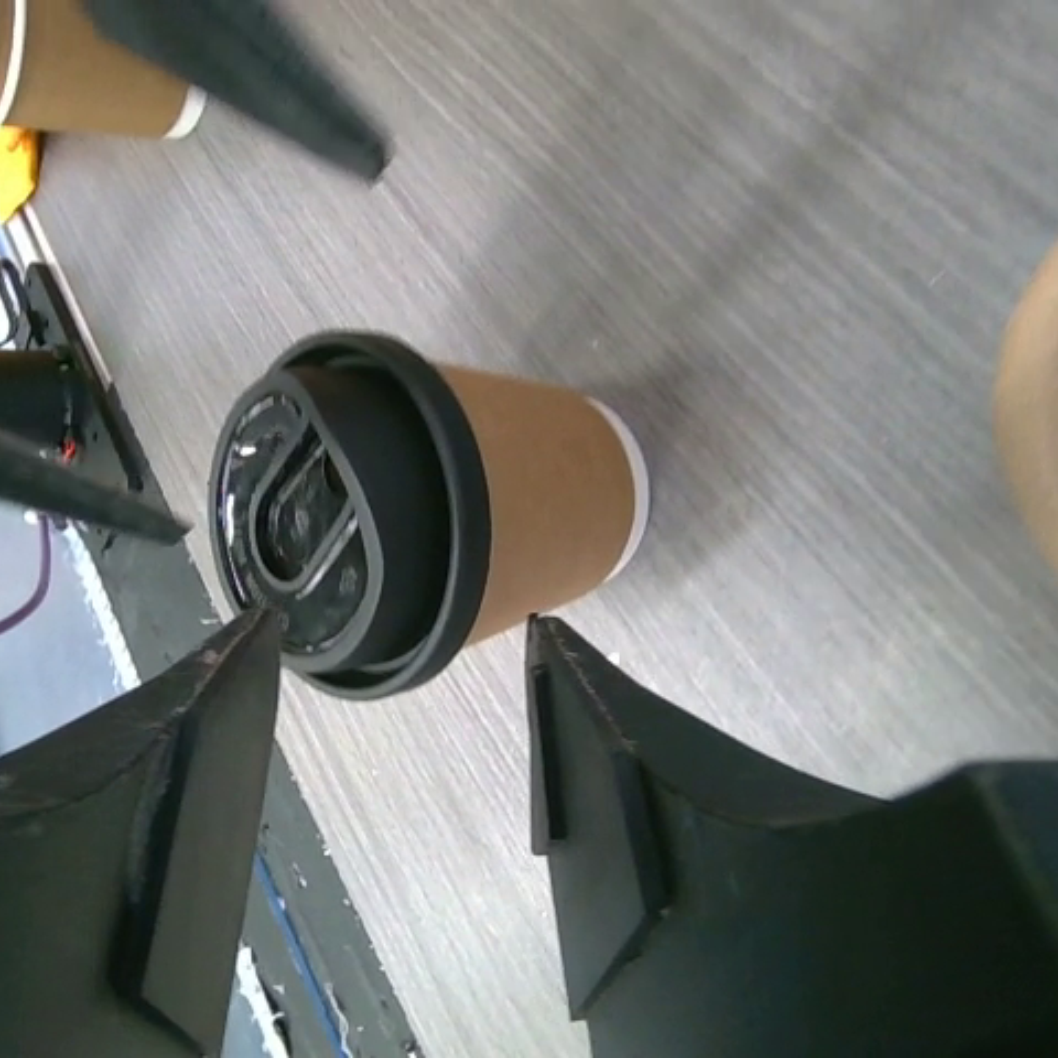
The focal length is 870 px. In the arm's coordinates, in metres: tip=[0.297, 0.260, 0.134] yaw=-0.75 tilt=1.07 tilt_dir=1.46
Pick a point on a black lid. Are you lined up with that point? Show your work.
Black lid: pixel (349, 490)
Spot straight below the gripper: (733, 571)
Offset right in the image: about -0.030 m
Offset up in the image: about 0.022 m
Image right, in the arm's axes = (cos(yaw), sin(yaw)) = (cos(-0.75), sin(-0.75)) = (0.732, -0.682)
Image up, in the arm's axes = (-sin(yaw), cos(yaw)) = (0.682, 0.732)
Move = offset right * image right + offset up * image up = -0.030 * (0.732, -0.682) + 0.022 * (0.682, 0.732) = (-0.007, 0.037) m
Target = tip + move = (0.297, 0.260) + (-0.007, 0.037) = (0.290, 0.297) m
Length of the move = sqrt((-0.007)^2 + 0.037^2) = 0.038 m
Lined up (within 0.02 m)? 0.038 >= 0.02, so no
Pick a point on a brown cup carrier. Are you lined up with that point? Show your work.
Brown cup carrier: pixel (1054, 397)
Spot straight below the gripper: (733, 571)
Offset right in the image: about 0.081 m
Offset up in the image: about 0.039 m
Image right, in the arm's axes = (cos(yaw), sin(yaw)) = (cos(-0.75), sin(-0.75)) = (0.732, -0.682)
Image up, in the arm's axes = (-sin(yaw), cos(yaw)) = (0.682, 0.732)
Move = offset right * image right + offset up * image up = 0.081 * (0.732, -0.682) + 0.039 * (0.682, 0.732) = (0.086, -0.027) m
Target = tip + move = (0.297, 0.260) + (0.086, -0.027) = (0.383, 0.233) m
Length of the move = sqrt(0.086^2 + (-0.027)^2) = 0.090 m
Lined up (within 0.02 m)? 0.090 >= 0.02, so no
